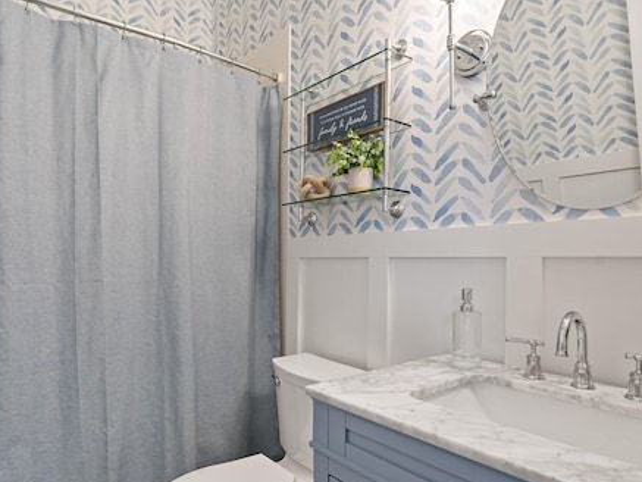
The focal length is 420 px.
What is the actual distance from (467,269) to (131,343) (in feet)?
3.86

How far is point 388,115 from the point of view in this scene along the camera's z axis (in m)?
1.45

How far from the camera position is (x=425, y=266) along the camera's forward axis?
4.39ft

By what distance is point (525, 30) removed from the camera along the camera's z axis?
3.76 feet

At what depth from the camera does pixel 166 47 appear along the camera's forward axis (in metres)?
1.70

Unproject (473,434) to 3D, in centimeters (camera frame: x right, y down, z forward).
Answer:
(25, 31, 68)

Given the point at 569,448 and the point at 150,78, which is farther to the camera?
the point at 150,78

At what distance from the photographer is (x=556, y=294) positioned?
1062 mm

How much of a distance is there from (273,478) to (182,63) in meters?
1.55

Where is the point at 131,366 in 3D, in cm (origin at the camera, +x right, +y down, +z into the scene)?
(-70, 46, 148)

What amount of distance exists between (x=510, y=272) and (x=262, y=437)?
1280 mm

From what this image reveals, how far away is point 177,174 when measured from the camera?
1.63 metres

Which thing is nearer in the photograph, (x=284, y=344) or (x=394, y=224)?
(x=394, y=224)

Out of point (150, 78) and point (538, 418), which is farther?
point (150, 78)

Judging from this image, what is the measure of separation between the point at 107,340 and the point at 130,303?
148 mm

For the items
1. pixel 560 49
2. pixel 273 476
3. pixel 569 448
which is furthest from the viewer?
pixel 273 476

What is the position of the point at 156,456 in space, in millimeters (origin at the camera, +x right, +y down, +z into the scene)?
(-624, 815, 1514)

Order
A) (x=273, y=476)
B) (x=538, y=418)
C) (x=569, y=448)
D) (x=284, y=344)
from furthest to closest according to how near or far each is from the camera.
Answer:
(x=284, y=344) > (x=273, y=476) > (x=538, y=418) > (x=569, y=448)

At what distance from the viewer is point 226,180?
5.87ft

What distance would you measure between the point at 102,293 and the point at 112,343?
7.2 inches

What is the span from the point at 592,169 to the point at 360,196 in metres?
0.70

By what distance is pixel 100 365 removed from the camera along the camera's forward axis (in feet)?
4.62

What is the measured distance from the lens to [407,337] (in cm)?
137
